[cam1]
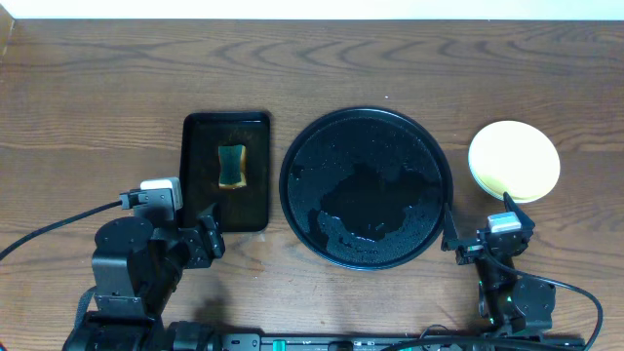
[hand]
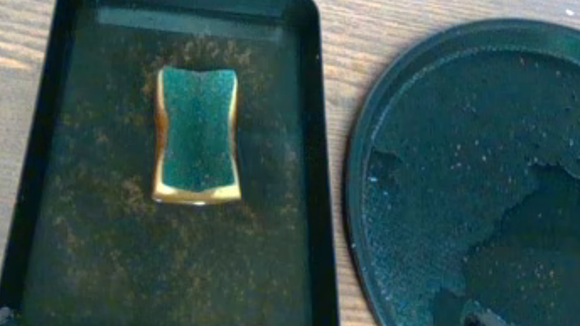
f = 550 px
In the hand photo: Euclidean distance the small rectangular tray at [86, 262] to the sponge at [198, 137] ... 4 in
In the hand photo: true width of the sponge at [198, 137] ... 2 in
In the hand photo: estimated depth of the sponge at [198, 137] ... 14 in
